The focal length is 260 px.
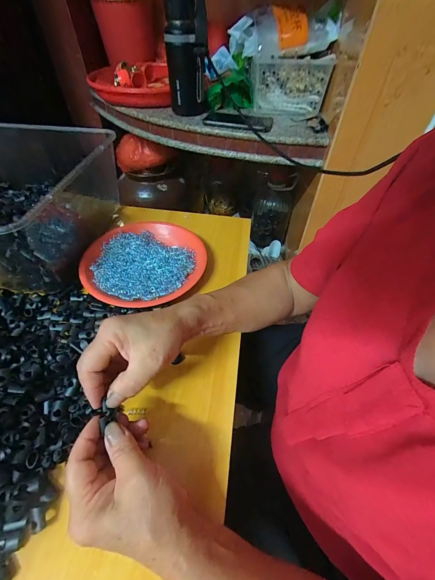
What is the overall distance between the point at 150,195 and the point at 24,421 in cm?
96.7

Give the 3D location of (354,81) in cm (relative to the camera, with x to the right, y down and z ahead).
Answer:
(25.8, -39.5, 49.5)

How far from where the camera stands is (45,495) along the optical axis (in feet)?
0.781

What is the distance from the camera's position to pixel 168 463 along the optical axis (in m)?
0.265

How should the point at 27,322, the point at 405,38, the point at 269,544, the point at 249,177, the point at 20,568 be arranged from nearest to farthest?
the point at 20,568 < the point at 269,544 < the point at 27,322 < the point at 405,38 < the point at 249,177

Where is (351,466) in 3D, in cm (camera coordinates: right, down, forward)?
(9.9, 13.0, 19.3)

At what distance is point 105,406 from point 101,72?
1084mm

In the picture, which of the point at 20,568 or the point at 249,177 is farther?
the point at 249,177

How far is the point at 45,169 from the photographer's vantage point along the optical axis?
58.6 cm

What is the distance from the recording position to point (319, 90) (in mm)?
695

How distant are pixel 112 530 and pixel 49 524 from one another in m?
0.104

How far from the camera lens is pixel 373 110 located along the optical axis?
0.526 metres

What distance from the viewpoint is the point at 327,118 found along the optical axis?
28.63 inches

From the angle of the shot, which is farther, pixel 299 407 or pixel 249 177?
pixel 249 177

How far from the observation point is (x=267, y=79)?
0.681 metres

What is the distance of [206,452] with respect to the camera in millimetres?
274

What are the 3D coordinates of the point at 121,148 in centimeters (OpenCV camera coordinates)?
(-35.2, -51.6, 95.9)

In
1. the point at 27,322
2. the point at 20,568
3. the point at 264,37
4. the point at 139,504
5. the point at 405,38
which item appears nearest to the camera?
the point at 139,504

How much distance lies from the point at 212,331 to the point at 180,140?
607 mm

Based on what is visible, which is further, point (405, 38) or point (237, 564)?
point (405, 38)

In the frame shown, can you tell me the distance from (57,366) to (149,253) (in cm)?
20.3

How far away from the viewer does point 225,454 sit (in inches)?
10.64

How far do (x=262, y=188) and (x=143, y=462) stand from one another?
1187 millimetres
